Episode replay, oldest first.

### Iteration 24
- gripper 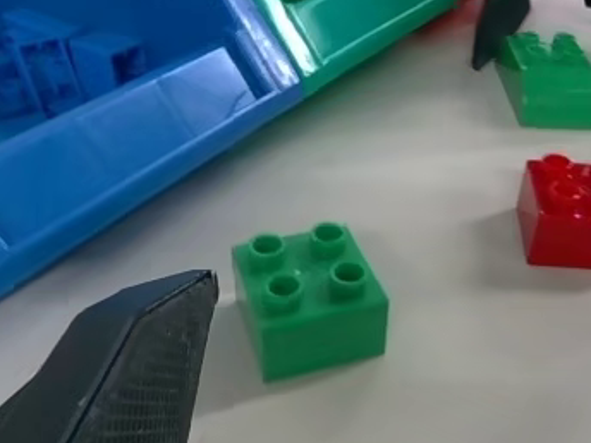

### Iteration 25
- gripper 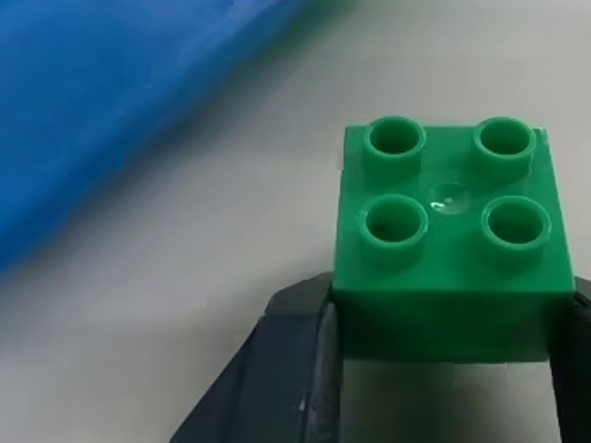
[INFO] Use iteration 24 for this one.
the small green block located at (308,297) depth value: 15.8 centimeters
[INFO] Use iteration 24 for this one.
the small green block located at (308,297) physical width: 3.2 centimeters
